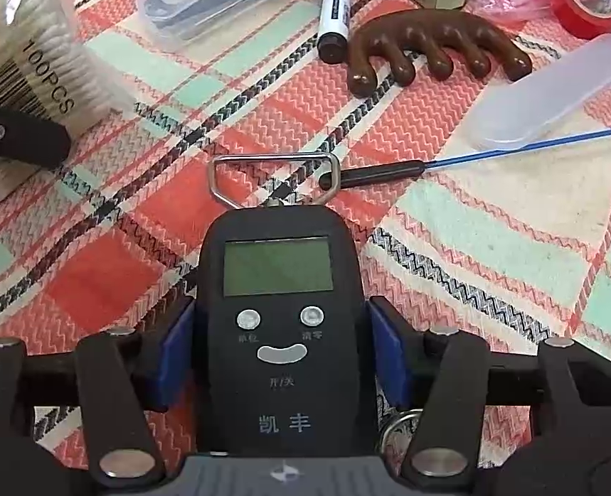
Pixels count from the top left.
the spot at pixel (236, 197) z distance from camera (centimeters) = 20
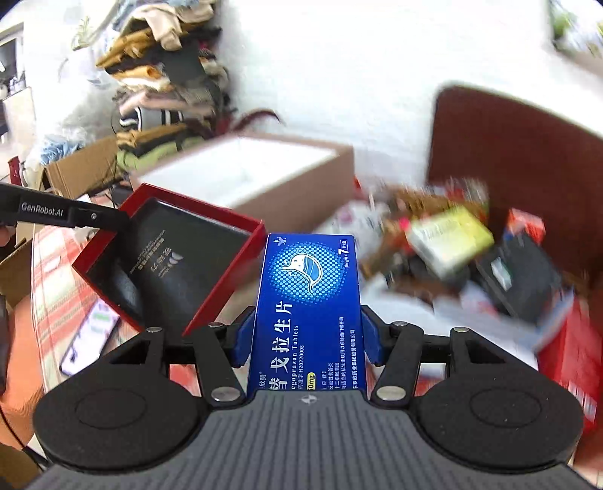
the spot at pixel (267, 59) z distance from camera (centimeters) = 50
